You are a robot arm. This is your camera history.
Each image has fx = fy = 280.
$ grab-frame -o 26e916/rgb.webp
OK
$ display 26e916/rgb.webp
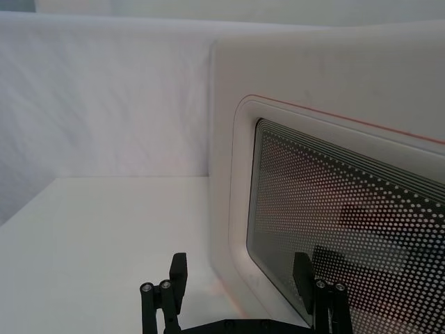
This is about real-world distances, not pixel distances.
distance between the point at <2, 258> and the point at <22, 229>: 62mm.
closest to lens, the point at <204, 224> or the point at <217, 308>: The point at <217, 308>.
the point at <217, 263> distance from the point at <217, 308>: 46mm.
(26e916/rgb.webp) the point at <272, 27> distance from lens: 495mm.
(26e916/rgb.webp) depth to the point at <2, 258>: 330mm.
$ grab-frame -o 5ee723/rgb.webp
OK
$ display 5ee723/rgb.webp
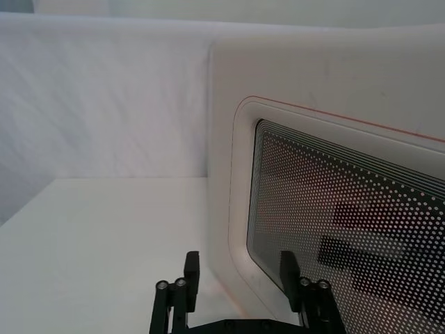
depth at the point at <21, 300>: 275mm.
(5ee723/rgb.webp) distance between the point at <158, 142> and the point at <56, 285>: 306mm.
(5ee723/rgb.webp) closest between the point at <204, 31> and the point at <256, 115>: The point at <256, 115>.
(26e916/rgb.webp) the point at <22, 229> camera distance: 385mm.
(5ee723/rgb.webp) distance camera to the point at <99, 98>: 494mm.
